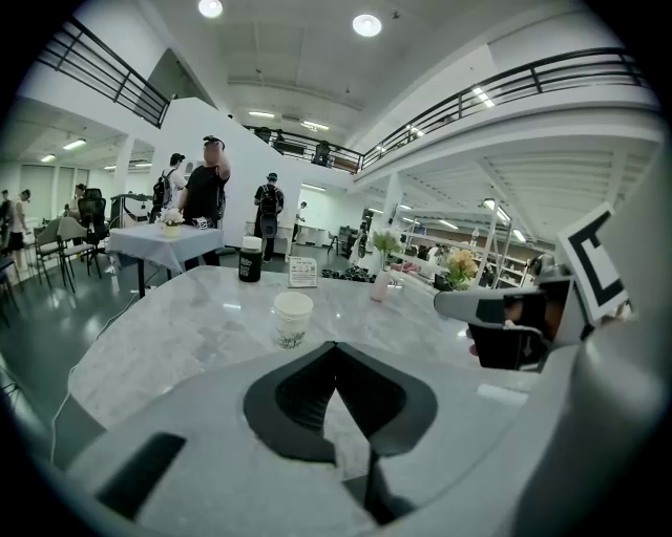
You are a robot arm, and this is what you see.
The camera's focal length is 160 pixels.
<question>Please determine how far apart the surface at [247, 198] and the surface at [401, 190] are.</question>
<answer>3.22 metres.</answer>
<question>Would you say the surface at [247, 198] sits under 6 metres away from the camera? Write 1 for yes and 0 for no.</question>
<answer>1</answer>
<question>the depth at the surface at [307, 229]?</question>
<answer>5.28 metres.</answer>
<question>What distance separates the surface at [391, 176] from the camera?</question>
<answer>3.05 metres.</answer>
<question>Camera distance of the surface at [401, 190]?</question>
<answer>3.01 metres.</answer>
<question>Could you tell me how far apart the surface at [454, 272] and the surface at [307, 229] really are?</question>
<answer>5.10 metres.</answer>
<question>Kindly provide the distance between the surface at [476, 232] and the surface at [391, 176].</question>
<answer>2.21 metres.</answer>
